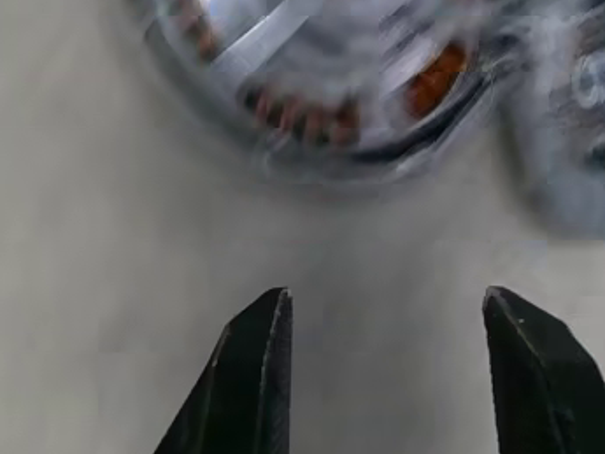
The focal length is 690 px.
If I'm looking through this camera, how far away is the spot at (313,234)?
About 13.7 centimeters.
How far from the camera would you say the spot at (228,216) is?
About 13.2 centimeters.
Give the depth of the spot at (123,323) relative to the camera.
About 12.4 centimeters.
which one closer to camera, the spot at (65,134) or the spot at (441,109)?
The spot at (65,134).
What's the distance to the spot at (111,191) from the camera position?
About 12.4 centimeters.
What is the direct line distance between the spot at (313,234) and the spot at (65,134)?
About 5.0 centimeters.
